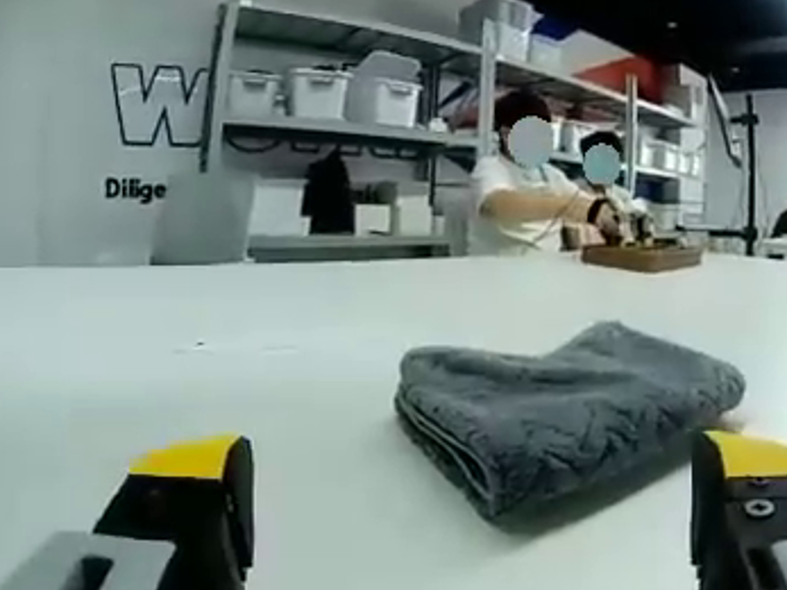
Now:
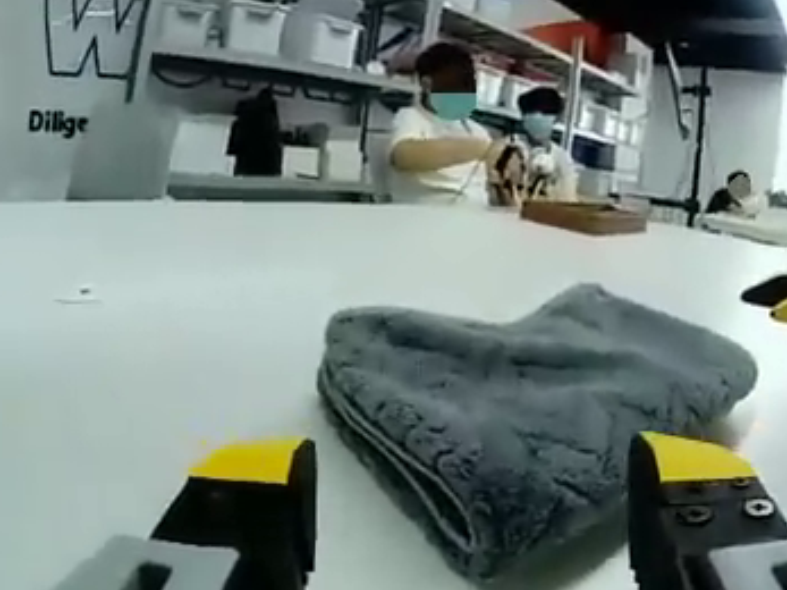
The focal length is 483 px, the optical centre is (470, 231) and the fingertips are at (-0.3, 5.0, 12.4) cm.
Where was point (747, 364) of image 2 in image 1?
[731, 378]
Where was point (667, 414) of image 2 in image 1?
[640, 415]
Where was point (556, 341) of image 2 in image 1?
[571, 366]
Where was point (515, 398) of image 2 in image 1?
[530, 404]
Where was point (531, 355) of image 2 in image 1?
[548, 375]
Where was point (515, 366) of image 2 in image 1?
[535, 383]
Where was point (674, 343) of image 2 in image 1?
[674, 365]
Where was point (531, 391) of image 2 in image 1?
[543, 399]
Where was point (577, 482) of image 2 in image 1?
[559, 453]
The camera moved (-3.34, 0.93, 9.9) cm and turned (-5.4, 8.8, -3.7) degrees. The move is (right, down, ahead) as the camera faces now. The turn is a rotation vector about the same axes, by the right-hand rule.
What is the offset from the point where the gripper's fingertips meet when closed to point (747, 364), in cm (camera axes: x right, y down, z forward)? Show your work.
In image 1: (731, 378)
Lens distortion: significant, but it mostly cancels in the depth
With the camera's turn undone = (731, 378) rotated by (5.4, -8.8, 3.7) degrees = (629, 334)
Disparity in x = 629 - 747 = -118 px
Pixels from centre = 629 - 470 = 159 px
Depth = (focal length · move right - pixels from centre · move ahead) / disparity = (483 · (-3.34) - 159 · 9.9) / (-118) = (-1613.22 - 1574.1) / (-118) = -3187.32 / (-118) = 27.0 cm
Right of the camera ≈ 18.2 cm
Down from the camera ≈ 8.7 cm
From the fingertips = (right, down, depth) - fingertips = (18.2, 8.7, 27.0) - (-0.3, 5.0, 12.4) = (18.5, 3.7, 14.6) cm
Would the fingertips close on that exact spot? no
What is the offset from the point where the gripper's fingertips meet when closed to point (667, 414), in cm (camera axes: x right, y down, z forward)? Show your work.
In image 1: (640, 415)
Lens distortion: significant, but it mostly cancels in the depth
With the camera's turn undone = (640, 415) rotated by (5.4, -8.8, 3.7) degrees = (547, 366)
Disparity in x = 547 - 667 = -120 px
Pixels from centre = 547 - 470 = 77 px
Depth = (focal length · move right - pixels from centre · move ahead) / disparity = (483 · (-3.34) - 77 · 9.9) / (-120) = (-1613.22 - 762.3) / (-120) = -2375.52 / (-120) = 19.8 cm
Right of the camera ≈ 9.1 cm
Down from the camera ≈ 8.4 cm
From the fingertips = (right, down, depth) - fingertips = (9.1, 8.4, 19.8) - (-0.3, 5.0, 12.4) = (9.4, 3.4, 7.4) cm
Would the fingertips close on that exact spot? no
